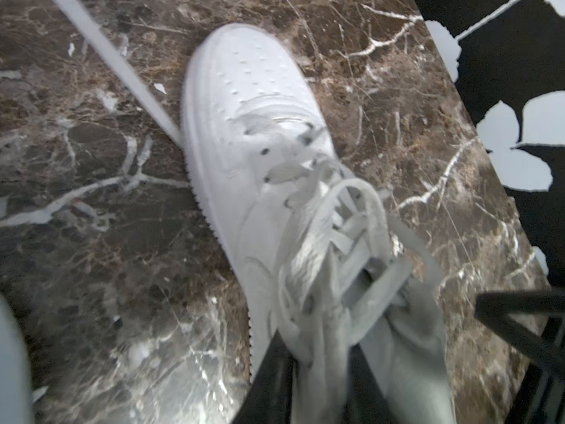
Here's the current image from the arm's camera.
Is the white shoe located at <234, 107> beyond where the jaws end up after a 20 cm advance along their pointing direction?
No
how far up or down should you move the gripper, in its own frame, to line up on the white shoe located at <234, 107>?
5.5 cm up
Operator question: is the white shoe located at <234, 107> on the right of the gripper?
No
